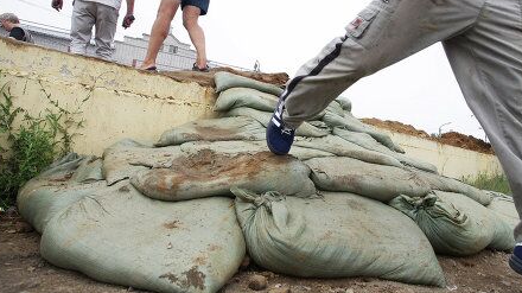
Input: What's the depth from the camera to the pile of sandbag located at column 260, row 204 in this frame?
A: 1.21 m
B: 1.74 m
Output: B
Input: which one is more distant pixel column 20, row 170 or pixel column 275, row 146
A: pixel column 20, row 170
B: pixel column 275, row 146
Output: A
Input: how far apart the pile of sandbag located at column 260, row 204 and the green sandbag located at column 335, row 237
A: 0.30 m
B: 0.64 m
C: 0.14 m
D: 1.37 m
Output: A
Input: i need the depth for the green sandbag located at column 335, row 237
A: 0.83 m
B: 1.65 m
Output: B
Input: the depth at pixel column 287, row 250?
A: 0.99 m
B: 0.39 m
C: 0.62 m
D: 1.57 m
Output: D
